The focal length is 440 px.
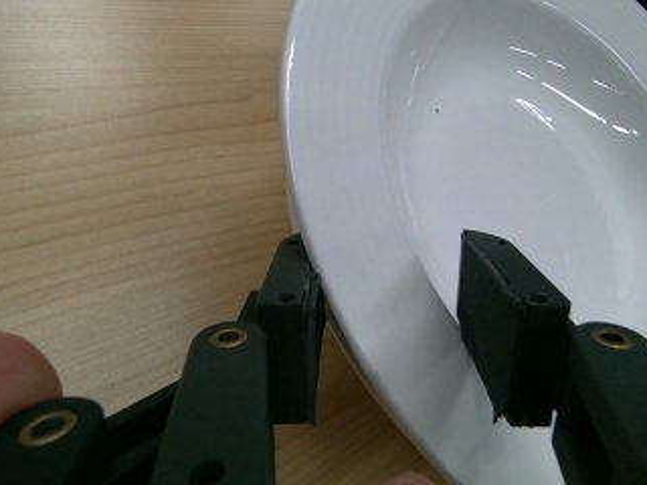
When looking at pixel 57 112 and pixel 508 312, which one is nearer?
pixel 508 312

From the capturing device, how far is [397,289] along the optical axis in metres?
0.090

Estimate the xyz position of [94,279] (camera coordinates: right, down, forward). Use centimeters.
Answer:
(-6.7, 1.1, 13.3)

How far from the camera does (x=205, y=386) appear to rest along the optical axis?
0.060 metres

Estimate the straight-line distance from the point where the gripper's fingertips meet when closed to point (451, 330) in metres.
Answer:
0.026

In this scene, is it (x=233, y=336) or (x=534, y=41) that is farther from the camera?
(x=534, y=41)

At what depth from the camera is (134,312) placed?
0.432 ft

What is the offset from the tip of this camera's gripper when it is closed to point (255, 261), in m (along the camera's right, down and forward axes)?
(-0.042, 0.000, 0.045)

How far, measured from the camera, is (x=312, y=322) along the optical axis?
0.078 metres

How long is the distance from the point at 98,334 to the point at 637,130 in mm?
222

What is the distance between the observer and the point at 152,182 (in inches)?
6.29

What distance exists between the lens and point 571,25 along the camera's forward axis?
176 millimetres

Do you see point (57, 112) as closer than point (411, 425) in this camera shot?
No

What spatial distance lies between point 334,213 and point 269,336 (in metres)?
0.030

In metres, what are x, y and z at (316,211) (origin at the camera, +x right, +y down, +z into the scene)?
(-0.001, -0.006, 0.090)

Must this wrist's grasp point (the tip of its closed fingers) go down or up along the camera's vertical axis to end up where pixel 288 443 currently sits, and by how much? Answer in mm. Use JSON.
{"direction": "down", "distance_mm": 51}

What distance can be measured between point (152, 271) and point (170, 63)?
0.355 ft

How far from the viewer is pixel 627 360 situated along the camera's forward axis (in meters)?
0.061

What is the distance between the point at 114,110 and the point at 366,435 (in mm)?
149

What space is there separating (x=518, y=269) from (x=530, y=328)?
0.045ft

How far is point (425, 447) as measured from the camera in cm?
8.3

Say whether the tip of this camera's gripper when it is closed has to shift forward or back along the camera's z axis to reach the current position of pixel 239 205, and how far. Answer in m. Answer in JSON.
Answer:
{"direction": "forward", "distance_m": 0.057}

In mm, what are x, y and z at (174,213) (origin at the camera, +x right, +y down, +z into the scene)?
(-51, -10, 156)

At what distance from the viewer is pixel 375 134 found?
108mm

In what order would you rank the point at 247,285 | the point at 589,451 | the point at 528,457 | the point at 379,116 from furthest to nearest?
the point at 247,285 → the point at 379,116 → the point at 528,457 → the point at 589,451

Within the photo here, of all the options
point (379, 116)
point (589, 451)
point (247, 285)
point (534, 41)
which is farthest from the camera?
point (534, 41)
